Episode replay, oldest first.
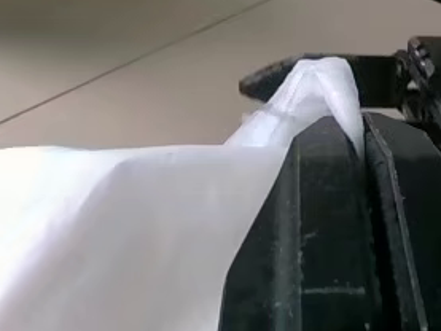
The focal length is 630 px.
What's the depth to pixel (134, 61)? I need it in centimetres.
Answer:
43.5 centimetres
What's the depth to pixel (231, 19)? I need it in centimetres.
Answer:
53.4 centimetres
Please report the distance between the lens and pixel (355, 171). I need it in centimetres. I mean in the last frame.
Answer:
7.6 centimetres
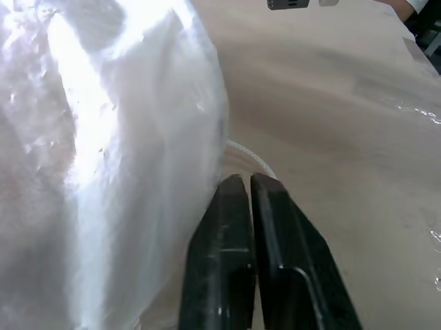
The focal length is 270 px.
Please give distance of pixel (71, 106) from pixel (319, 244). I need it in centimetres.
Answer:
7.4 centimetres
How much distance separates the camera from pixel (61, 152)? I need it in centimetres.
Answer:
7.2 centimetres
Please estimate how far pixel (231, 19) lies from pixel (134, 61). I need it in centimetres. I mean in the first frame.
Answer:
13.1 centimetres
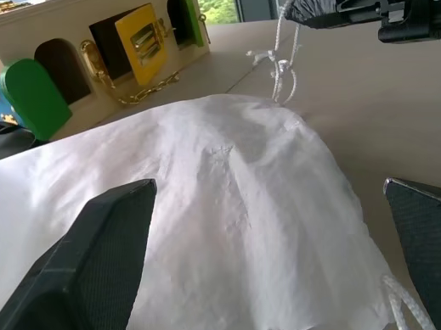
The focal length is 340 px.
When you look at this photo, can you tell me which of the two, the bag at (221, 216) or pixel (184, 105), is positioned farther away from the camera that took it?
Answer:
pixel (184, 105)
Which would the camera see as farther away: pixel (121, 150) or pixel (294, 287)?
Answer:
pixel (121, 150)
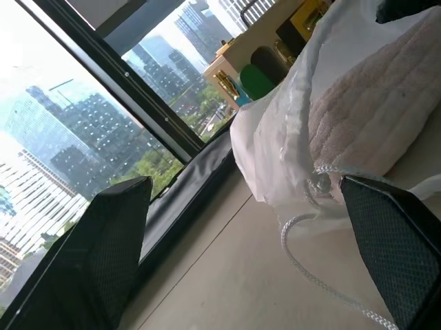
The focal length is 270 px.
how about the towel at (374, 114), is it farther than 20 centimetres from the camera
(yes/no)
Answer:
no
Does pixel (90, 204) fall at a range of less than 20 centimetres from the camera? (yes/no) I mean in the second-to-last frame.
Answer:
yes
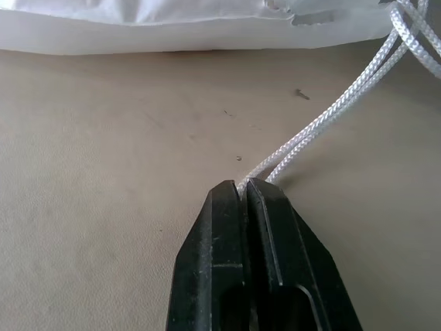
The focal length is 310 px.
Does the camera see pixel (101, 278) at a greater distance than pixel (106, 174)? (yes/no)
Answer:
no
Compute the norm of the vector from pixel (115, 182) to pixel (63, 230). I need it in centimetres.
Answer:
2.3 centimetres
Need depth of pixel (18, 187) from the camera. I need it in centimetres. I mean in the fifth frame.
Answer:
10.2 centimetres
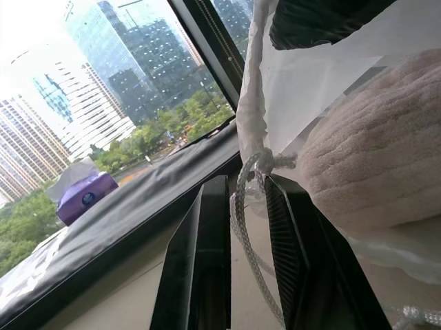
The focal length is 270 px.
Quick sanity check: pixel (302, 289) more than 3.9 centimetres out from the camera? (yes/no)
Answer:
yes
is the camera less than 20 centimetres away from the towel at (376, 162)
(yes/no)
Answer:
yes
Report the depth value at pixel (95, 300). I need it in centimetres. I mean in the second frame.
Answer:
6.1 centimetres
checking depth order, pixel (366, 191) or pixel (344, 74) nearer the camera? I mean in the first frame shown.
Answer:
pixel (366, 191)
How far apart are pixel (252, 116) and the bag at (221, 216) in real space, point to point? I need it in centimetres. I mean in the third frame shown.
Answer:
8.8 centimetres
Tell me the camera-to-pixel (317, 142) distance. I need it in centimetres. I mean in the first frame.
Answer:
8.3 centimetres
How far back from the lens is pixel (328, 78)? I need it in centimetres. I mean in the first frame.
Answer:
10.1 centimetres
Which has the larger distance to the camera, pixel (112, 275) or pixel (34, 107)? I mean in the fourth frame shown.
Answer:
pixel (34, 107)
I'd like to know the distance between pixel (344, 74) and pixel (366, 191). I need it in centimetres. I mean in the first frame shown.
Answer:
3.5 centimetres
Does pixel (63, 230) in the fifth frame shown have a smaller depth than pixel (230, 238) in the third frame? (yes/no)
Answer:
yes
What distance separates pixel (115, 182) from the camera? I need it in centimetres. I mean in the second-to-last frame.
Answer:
10.6 centimetres
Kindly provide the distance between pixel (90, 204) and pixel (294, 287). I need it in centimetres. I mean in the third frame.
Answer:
6.7 centimetres
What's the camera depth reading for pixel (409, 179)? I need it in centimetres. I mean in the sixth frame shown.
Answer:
12.6 centimetres
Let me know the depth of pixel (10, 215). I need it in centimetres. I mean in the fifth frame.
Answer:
9.5 centimetres
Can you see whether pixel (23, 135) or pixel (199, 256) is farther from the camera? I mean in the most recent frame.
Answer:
pixel (23, 135)
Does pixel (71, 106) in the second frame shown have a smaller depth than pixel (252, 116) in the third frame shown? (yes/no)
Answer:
yes
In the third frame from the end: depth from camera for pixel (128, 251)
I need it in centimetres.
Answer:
7.8 centimetres
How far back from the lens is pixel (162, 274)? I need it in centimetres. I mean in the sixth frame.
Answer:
6.2 centimetres
